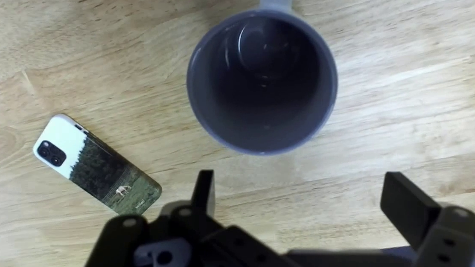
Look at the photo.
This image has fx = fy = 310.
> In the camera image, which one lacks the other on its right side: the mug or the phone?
the mug
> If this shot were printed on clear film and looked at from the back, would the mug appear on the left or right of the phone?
left
